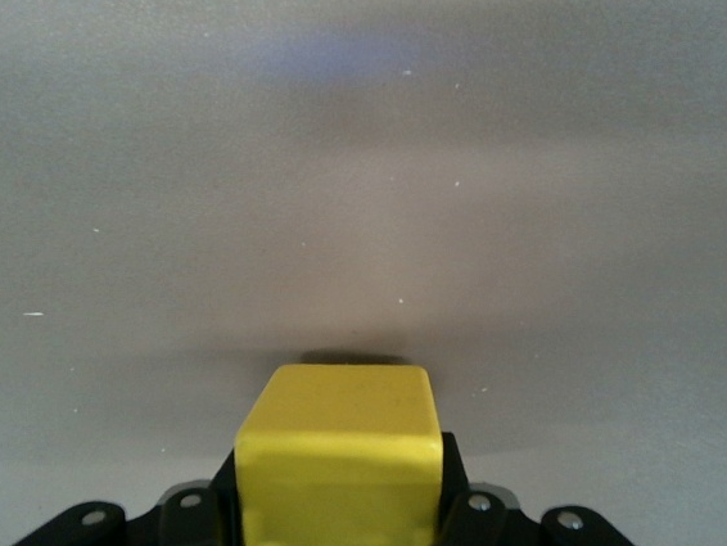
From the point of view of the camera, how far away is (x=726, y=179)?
0.136m

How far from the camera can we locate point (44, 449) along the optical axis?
0.665ft

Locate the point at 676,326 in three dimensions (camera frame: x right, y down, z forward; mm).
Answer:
(104, 18, 160)

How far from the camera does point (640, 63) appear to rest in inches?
4.86

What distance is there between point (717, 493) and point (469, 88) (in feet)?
0.642

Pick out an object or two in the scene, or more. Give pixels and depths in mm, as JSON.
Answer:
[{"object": "yellow block", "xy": [338, 473], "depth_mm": 120}]

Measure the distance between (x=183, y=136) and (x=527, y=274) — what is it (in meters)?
0.109

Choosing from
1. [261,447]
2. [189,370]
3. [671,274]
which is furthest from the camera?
[189,370]

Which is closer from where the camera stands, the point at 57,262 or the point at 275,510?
the point at 275,510

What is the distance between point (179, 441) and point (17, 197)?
0.104 metres

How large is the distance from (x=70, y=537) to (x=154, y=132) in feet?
0.327

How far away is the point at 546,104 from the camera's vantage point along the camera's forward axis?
13.0 cm

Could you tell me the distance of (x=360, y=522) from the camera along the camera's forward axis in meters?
0.122

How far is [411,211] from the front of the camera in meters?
0.146

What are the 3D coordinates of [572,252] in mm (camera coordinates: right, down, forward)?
(64, -6, 149)

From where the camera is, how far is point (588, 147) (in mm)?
134

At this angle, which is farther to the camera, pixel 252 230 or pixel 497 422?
pixel 497 422

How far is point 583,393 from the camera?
0.175 meters
